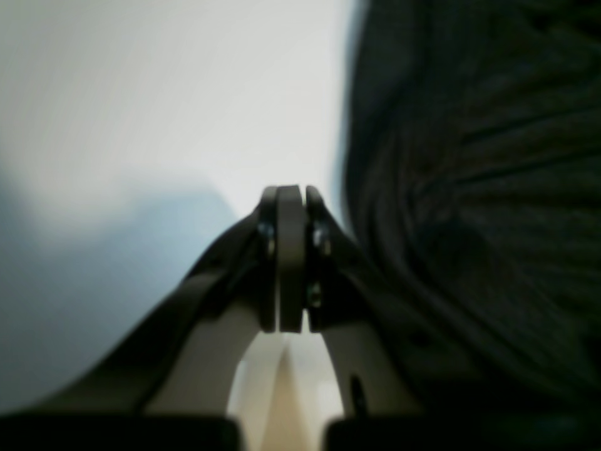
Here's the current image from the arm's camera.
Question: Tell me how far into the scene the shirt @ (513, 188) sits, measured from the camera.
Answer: 157 mm

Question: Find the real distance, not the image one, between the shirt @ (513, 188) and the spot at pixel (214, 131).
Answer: 137 mm

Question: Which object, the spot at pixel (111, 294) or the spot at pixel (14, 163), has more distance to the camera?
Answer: The spot at pixel (14, 163)

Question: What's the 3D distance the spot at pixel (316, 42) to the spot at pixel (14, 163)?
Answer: 156 mm

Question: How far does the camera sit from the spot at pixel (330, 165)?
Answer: 143 mm

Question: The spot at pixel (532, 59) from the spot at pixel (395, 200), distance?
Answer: 96 mm

